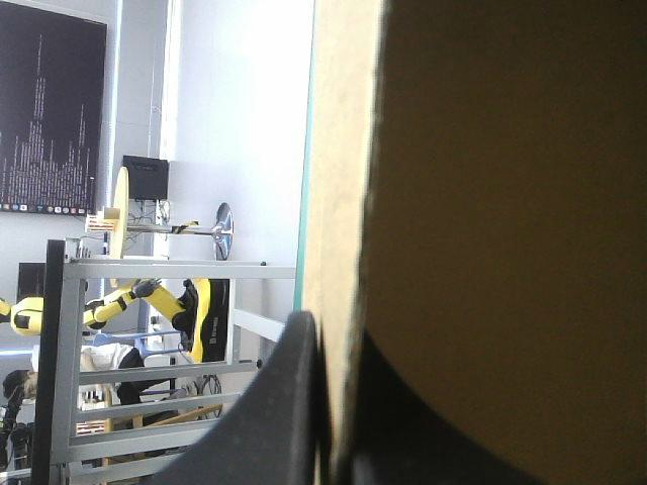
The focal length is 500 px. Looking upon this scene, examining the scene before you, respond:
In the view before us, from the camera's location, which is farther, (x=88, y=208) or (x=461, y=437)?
(x=88, y=208)

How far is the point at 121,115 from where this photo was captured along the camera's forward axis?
3.852m

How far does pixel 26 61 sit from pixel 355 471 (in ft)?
13.819

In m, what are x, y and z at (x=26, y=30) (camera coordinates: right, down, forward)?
(-2.049, -1.312, 3.540)

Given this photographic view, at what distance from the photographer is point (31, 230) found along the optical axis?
3.644 metres

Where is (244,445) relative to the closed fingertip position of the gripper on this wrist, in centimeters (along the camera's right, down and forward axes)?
(-1.2, -0.1, -5.3)

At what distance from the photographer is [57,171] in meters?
3.685

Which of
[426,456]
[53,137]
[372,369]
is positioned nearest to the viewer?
[426,456]

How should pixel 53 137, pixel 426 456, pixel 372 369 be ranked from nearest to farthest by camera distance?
pixel 426 456
pixel 372 369
pixel 53 137

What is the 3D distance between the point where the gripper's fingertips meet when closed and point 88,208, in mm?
4083

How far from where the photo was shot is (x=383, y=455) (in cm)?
6.3

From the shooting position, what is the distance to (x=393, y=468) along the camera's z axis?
0.060 meters

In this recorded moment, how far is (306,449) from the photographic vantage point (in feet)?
0.230

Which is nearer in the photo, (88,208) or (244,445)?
(244,445)

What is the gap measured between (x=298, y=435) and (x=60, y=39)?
13.879 feet

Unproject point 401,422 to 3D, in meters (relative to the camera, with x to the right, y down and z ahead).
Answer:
(0.012, 0.029, 0.072)

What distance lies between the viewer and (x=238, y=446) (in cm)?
6.7

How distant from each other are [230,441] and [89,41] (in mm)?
4238

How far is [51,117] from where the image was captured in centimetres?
364.9

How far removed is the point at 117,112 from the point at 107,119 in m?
0.092

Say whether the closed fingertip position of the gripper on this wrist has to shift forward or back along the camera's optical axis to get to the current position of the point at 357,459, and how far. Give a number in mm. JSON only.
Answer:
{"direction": "back", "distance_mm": 56}

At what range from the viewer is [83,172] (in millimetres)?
3779

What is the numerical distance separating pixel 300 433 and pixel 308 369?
2.0 cm

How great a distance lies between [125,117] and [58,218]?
2.967ft

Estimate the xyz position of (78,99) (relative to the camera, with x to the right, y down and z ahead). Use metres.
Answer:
(-1.773, -0.871, 3.717)
